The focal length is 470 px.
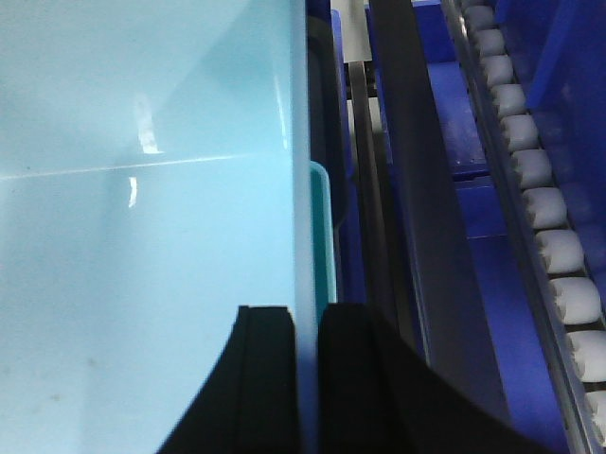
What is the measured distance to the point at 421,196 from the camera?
318 mm

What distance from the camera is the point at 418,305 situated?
0.286m

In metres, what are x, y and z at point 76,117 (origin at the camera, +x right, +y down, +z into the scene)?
(-0.109, -0.045, 0.225)

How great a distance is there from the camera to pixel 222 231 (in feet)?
0.729

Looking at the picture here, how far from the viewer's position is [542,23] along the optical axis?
0.343 m

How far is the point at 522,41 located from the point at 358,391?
0.385 m

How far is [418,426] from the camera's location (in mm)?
67

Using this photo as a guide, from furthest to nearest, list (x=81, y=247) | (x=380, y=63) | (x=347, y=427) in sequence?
(x=380, y=63)
(x=81, y=247)
(x=347, y=427)

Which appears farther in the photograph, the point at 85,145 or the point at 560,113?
the point at 560,113

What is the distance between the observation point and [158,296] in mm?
225

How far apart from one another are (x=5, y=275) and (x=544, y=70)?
35.5 cm

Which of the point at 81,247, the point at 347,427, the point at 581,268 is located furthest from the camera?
the point at 581,268

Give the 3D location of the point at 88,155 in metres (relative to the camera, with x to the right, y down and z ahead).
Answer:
(-0.105, -0.028, 0.231)

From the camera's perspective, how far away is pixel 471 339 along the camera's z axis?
10.64 inches

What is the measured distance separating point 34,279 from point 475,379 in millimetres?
232

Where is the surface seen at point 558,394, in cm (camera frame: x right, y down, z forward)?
(16.0, 11.5, 29.6)

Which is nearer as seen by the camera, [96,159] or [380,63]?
[96,159]

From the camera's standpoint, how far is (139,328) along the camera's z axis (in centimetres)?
23.0

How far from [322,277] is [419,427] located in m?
0.168

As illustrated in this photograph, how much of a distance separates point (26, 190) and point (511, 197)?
323mm

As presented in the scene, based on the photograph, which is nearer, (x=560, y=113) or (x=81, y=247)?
(x=81, y=247)

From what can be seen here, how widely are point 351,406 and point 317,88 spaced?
34.9 cm

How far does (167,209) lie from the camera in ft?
0.729
